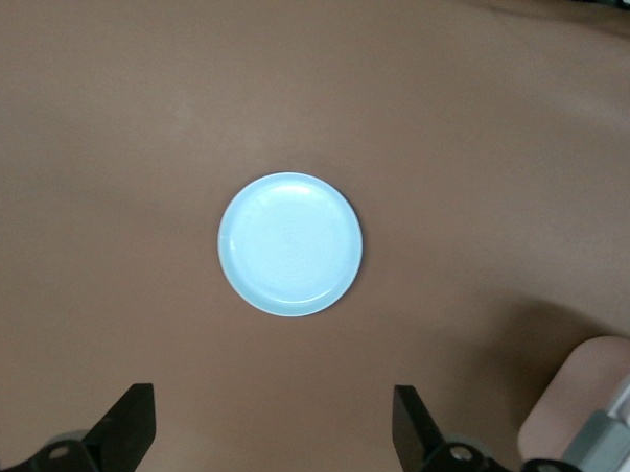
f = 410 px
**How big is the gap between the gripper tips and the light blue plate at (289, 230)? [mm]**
375 mm

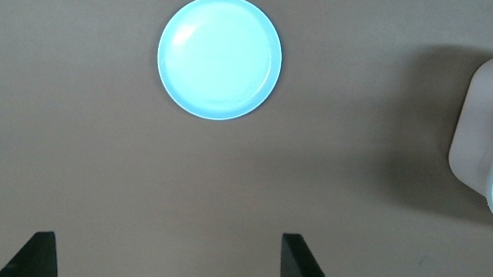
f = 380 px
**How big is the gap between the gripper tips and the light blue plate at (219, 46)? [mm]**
448 mm

